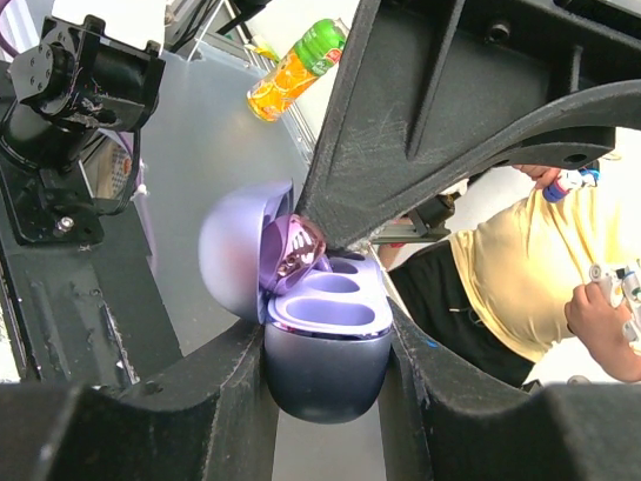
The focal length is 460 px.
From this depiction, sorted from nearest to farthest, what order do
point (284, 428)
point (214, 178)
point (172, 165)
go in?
point (284, 428) → point (172, 165) → point (214, 178)

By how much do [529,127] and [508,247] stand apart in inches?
38.72

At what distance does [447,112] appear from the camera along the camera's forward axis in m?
0.123

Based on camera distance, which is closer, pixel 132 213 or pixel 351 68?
pixel 351 68

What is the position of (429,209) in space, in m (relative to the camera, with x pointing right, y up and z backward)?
(0.234, 0.065, -0.982)

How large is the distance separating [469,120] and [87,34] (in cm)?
29.6

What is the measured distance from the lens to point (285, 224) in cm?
10.9

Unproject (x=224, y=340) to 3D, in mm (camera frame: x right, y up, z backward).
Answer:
(-21, -22, -100)

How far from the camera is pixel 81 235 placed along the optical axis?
40.4cm

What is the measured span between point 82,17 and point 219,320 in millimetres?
289

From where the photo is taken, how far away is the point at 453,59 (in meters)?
0.127

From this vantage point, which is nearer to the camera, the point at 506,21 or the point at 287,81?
the point at 506,21

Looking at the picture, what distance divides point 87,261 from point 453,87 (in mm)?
369

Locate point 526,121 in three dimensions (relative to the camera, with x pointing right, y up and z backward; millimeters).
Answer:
(54, 31, -119)

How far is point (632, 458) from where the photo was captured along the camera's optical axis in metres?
0.030

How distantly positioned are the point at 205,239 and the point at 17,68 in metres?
0.354

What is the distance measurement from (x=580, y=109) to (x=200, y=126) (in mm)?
577

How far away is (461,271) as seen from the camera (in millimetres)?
1076

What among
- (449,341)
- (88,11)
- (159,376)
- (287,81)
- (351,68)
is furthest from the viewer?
(449,341)

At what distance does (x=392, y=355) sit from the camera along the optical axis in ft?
0.320

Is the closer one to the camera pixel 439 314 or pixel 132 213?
pixel 132 213

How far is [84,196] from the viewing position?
16.74 inches

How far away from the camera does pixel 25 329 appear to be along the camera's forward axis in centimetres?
33.6
